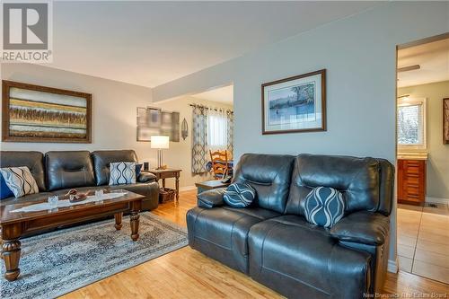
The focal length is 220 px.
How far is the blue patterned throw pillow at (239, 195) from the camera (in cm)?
227.7
